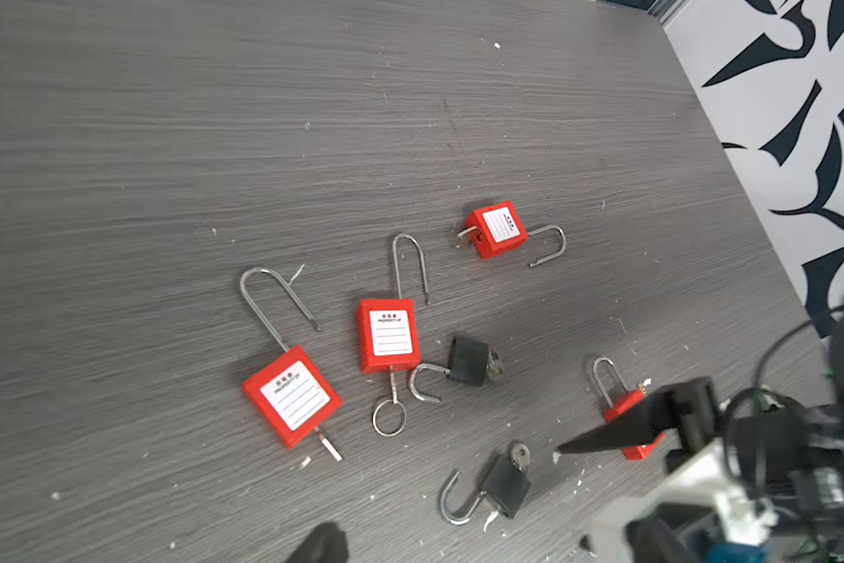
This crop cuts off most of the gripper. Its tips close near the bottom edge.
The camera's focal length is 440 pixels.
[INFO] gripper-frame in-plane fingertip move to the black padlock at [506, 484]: Right by 19mm, then down by 172mm
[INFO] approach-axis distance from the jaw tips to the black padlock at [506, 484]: 170mm
